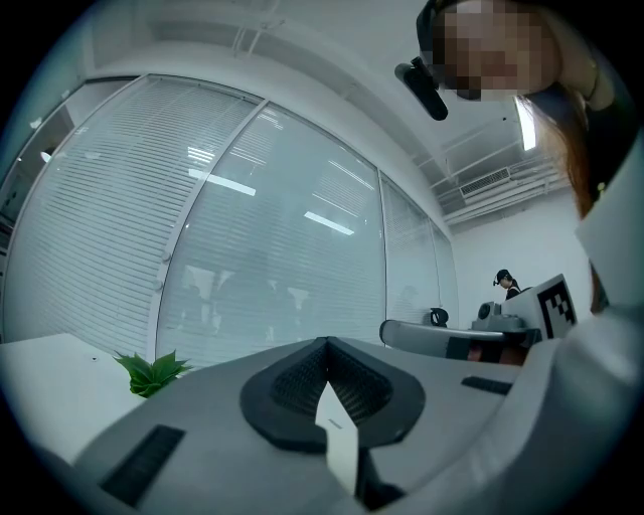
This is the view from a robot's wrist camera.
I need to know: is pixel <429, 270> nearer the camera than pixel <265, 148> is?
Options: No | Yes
No
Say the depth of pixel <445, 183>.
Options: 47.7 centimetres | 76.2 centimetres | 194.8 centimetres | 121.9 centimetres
194.8 centimetres
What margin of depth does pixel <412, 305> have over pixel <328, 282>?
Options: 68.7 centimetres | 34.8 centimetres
34.8 centimetres
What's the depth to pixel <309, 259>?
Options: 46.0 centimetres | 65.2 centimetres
65.2 centimetres
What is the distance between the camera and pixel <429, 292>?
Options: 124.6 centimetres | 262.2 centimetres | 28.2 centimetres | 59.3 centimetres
124.6 centimetres
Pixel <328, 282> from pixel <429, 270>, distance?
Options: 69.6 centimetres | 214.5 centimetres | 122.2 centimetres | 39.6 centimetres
122.2 centimetres
